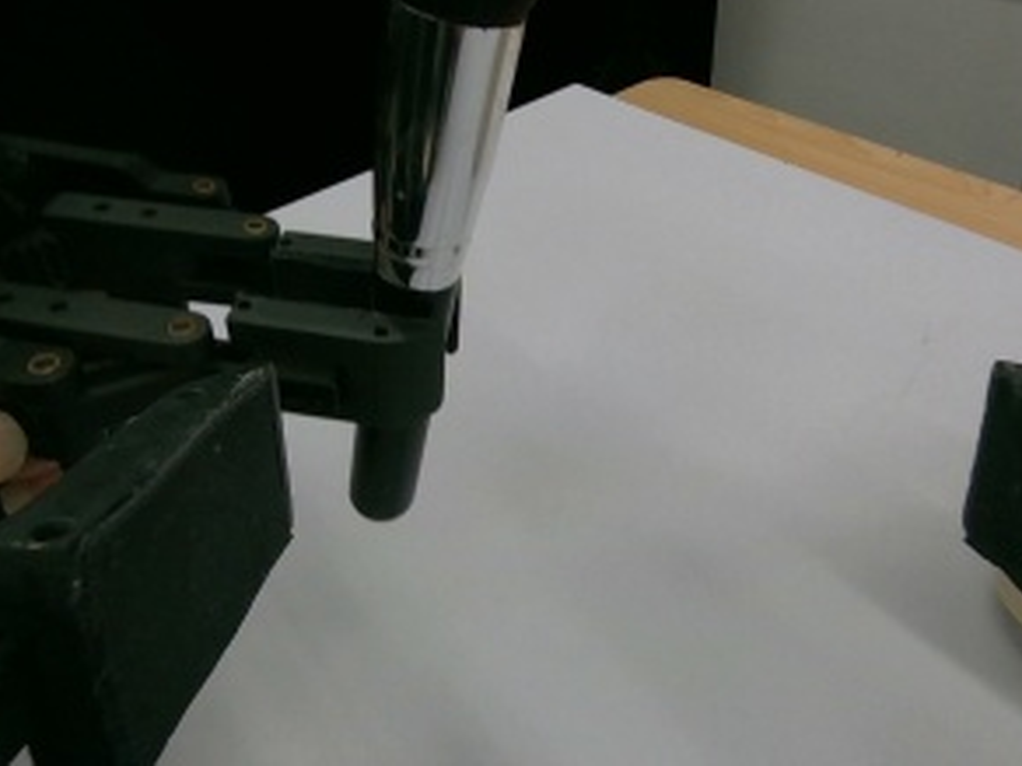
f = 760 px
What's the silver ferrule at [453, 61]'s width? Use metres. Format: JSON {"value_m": 0.018}
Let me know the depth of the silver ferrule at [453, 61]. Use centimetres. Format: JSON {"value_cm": 11.1}
